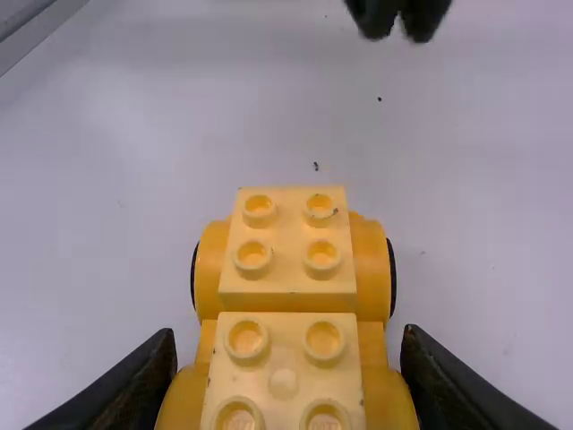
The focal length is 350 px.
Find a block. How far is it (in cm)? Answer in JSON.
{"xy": [285, 369], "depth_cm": 7.2}
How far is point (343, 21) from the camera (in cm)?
27.9
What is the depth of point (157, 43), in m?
0.272
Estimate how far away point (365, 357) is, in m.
0.088
